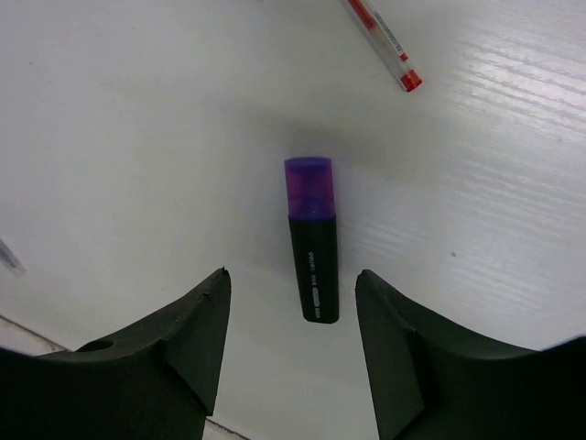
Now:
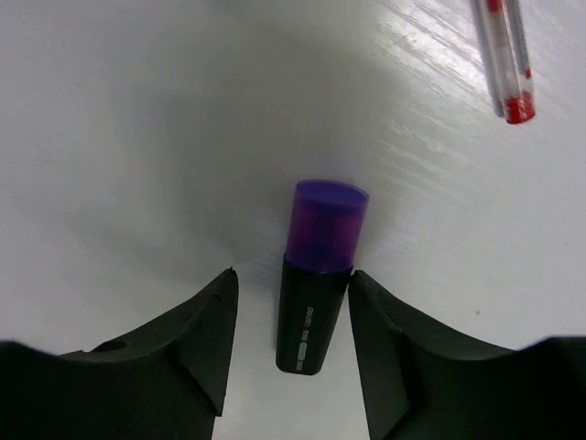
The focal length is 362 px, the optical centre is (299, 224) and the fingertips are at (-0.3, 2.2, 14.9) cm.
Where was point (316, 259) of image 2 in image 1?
[309, 211]
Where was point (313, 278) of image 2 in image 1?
[310, 227]
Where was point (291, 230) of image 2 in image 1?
[288, 192]
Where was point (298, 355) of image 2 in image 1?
[314, 301]
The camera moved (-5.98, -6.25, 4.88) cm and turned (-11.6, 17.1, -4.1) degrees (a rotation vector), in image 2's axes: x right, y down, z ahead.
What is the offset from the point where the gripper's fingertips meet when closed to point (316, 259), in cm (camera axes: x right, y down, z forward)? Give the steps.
In image 1: (309, 211)
Lens distortion: small
With the camera's turn undone = (309, 211) rotated by (11.6, -17.1, 4.1) degrees = (201, 130)
Disparity in y = 130 - 259 = -129 px
Pixels from centre = 130 - 224 = -94 px
Depth = (focal length * move down - pixels from centre * move ahead) / disparity = (362 * (-6.25) - (-94) * 4.88) / (-129) = (-2262.5 - (-458.72)) / (-129) = -1803.78 / (-129) = 14.0 cm
Right of the camera = (x - centre x) * depth / focal length = (316 - 299) * 14.0 / 362 = 0.7 cm
Down from the camera = (y - centre y) * depth / focal length = (259 - 224) * 14.0 / 362 = 1.4 cm
Offset = (right, down, depth) - fingertips = (0.7, 1.4, 14.0) - (-0.3, 2.2, 14.9) = (1.0, -0.8, -0.9) cm
Between the fingers? maybe
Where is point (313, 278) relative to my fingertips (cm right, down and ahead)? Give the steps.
In image 1: (310, 227)
Lens distortion: small
With the camera's turn undone = (310, 227) rotated by (11.6, -17.1, 4.1) degrees = (201, 148)
Disparity in y = 148 - 278 = -130 px
Pixels from centre = 148 - 224 = -76 px
Depth = (focal length * move down - pixels from centre * move ahead) / disparity = (362 * (-6.25) - (-76) * 4.88) / (-130) = (-2262.5 - (-370.88)) / (-130) = -1891.62 / (-130) = 14.6 cm
Right of the camera = (x - centre x) * depth / focal length = (313 - 299) * 14.6 / 362 = 0.6 cm
Down from the camera = (y - centre y) * depth / focal length = (278 - 224) * 14.6 / 362 = 2.2 cm
Offset = (right, down, depth) - fingertips = (0.6, 2.2, 14.6) - (-0.3, 2.2, 14.9) = (0.9, 0.0, -0.3) cm
Between the fingers? yes
